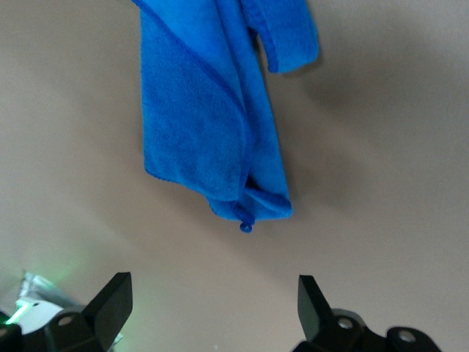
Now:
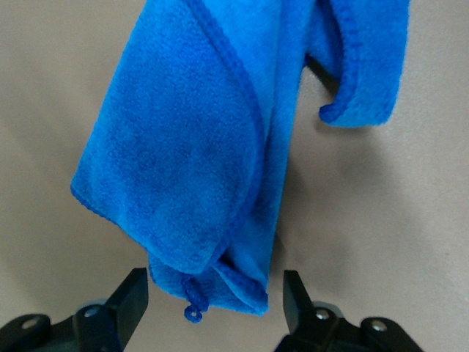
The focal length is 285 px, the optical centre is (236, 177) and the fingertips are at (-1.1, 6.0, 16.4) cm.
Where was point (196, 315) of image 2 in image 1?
[249, 228]
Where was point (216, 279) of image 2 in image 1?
[253, 201]
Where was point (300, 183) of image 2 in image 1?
[286, 116]
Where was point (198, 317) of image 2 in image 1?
[250, 228]
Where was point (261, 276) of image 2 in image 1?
[280, 190]
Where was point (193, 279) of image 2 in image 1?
[238, 205]
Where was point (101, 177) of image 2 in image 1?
[158, 156]
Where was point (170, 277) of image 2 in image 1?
[224, 208]
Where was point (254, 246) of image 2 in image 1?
[267, 170]
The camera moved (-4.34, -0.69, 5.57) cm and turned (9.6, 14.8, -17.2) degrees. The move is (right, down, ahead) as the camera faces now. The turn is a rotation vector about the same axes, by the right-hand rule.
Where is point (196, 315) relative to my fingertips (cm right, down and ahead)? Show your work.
Match in image 1: (249, 228)
Lens distortion: small
Without the rotation = (249, 228) rotated by (-9.6, -14.8, 17.2) degrees = (150, 271)
Parallax in x = 150 - 196 = -46 px
Pixels from centre = 150 - 236 = -86 px
Depth = (focal length * move right - pixels from centre * move ahead) / parallax = (285 * (-4.34) - (-86) * 5.57) / (-46) = (-1236.9 - (-479.02)) / (-46) = -757.88 / (-46) = 16.5 cm
Right of the camera = (x - centre x) * depth / focal length = (196 - 236) * 16.5 / 285 = -2.3 cm
Down from the camera = (y - centre y) * depth / focal length = (315 - 177) * 16.5 / 285 = 8.0 cm
From the fingertips = (right, down, depth) - fingertips = (-2.3, 8.0, 16.5) - (-1.1, 6.0, 16.4) = (-1.2, 2.0, 0.1) cm
Between the fingers? no
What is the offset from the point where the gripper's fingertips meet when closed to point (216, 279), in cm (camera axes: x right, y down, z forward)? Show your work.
Match in image 1: (253, 201)
Lens distortion: small
Without the rotation = (253, 201) rotated by (-9.6, -14.8, 17.2) degrees = (163, 244)
Parallax in x = 163 - 216 = -53 px
Pixels from centre = 163 - 236 = -73 px
Depth = (focal length * move right - pixels from centre * move ahead) / parallax = (285 * (-4.34) - (-73) * 5.57) / (-53) = (-1236.9 - (-406.61)) / (-53) = -830.29 / (-53) = 15.7 cm
Right of the camera = (x - centre x) * depth / focal length = (216 - 236) * 15.7 / 285 = -1.1 cm
Down from the camera = (y - centre y) * depth / focal length = (279 - 177) * 15.7 / 285 = 5.6 cm
From the fingertips = (right, down, depth) - fingertips = (-1.1, 5.6, 15.7) - (-1.1, 6.0, 16.4) = (0.0, -0.4, -0.7) cm
Between the fingers? yes
